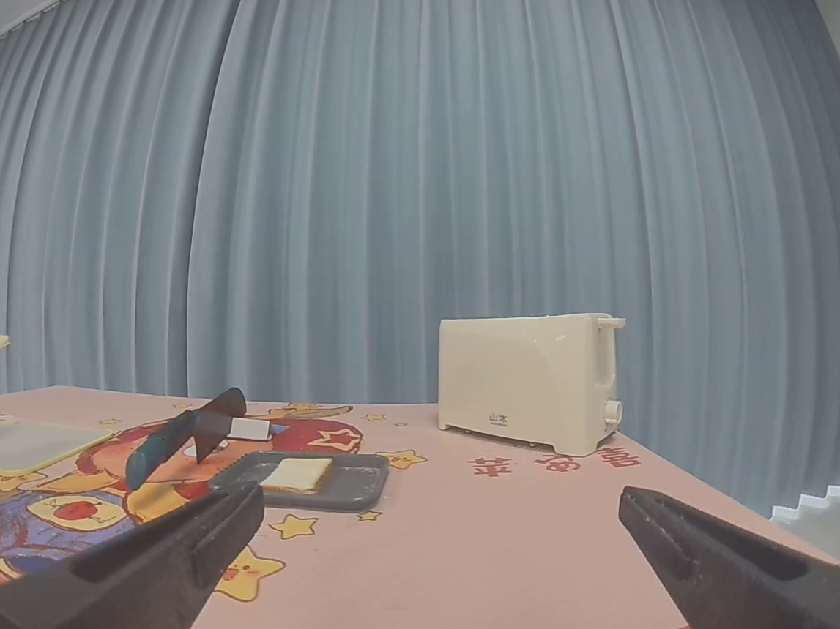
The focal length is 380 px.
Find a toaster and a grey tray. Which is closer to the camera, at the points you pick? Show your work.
Toaster: at (534, 380), depth ~ 43.6 cm
Grey tray: at (354, 481), depth ~ 34.2 cm
Comparison: 34.2 < 43.6
Closer: grey tray
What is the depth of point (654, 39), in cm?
129.4
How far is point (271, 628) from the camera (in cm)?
14.9
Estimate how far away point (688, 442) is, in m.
1.229
